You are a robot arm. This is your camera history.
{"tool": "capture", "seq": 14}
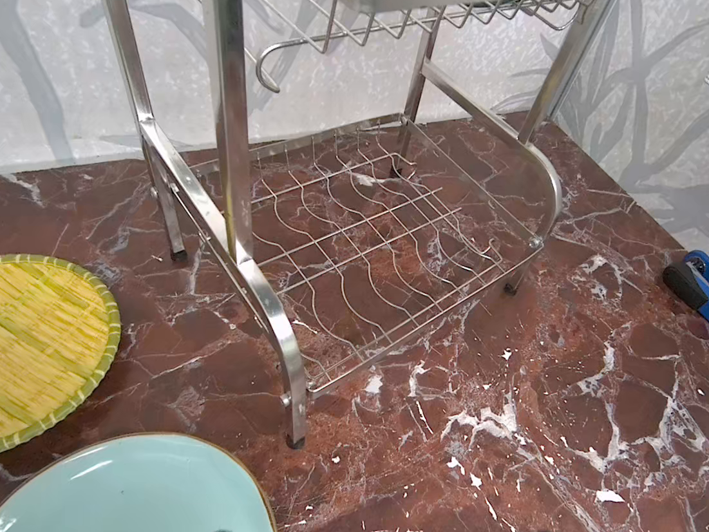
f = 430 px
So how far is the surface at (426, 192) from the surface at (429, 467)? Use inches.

14.3 inches.

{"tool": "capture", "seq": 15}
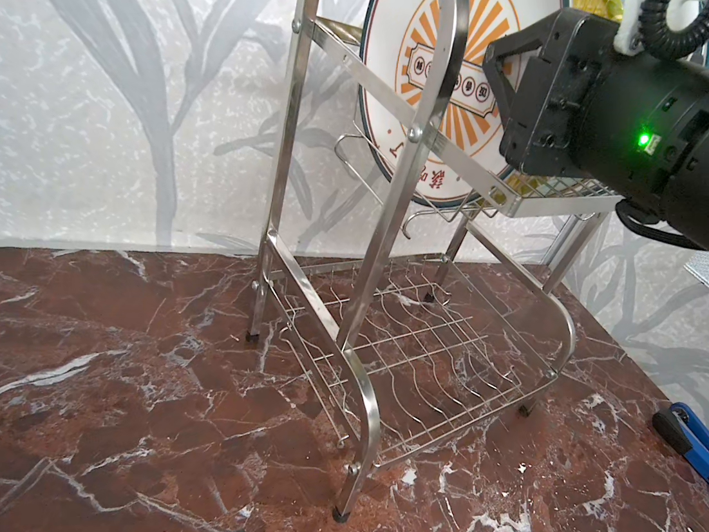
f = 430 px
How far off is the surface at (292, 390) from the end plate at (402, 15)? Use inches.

14.5 inches.

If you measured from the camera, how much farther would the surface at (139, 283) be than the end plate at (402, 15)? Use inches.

7.9 inches.

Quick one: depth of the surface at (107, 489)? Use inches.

14.5 inches.

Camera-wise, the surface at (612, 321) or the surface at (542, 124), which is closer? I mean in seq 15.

The surface at (542, 124).

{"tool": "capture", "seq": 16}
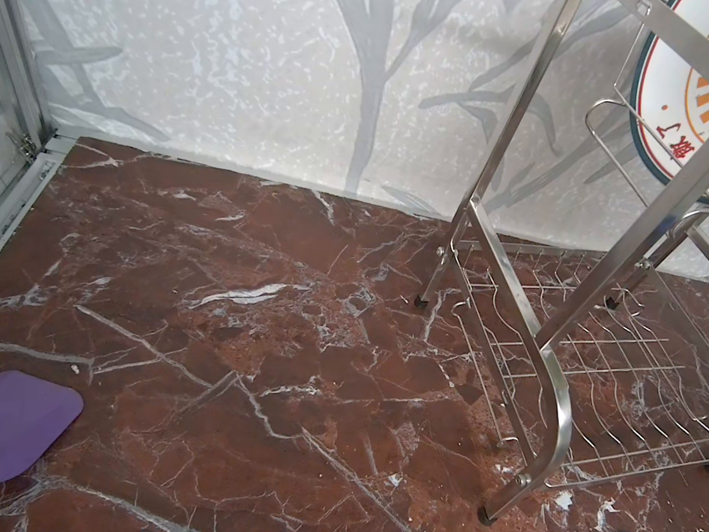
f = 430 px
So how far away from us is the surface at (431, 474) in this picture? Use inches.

14.8 inches.

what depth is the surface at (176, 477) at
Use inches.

13.1 inches.

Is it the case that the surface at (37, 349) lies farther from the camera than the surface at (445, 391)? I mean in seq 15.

No.

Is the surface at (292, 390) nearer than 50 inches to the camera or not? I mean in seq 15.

Yes.

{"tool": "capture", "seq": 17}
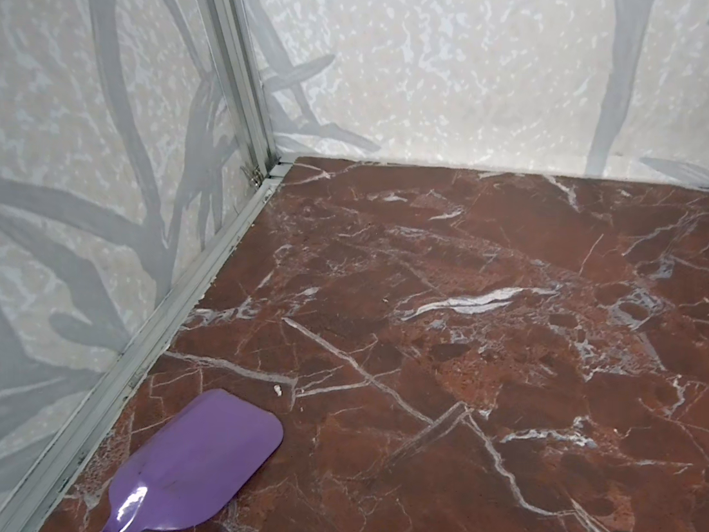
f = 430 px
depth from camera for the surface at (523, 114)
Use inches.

18.2 inches.

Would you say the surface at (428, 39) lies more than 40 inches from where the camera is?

No.

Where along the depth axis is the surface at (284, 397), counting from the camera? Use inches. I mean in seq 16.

15.5 inches.

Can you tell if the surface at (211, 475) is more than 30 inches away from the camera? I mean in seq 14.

No.

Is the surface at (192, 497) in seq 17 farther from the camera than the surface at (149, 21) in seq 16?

No.

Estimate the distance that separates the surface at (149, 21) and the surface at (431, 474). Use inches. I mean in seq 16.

20.9 inches.

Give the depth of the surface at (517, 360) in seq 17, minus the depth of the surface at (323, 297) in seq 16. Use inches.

-7.8 inches.

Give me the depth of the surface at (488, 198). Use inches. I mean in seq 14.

24.0 inches.

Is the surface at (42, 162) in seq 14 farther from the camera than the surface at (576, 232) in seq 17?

Yes.

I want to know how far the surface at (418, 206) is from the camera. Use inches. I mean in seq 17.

17.0 inches.

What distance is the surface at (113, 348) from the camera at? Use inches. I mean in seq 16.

15.4 inches.

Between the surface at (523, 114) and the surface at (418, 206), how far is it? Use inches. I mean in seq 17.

6.0 inches.

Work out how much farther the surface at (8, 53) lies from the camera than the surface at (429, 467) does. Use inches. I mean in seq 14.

4.6 inches.

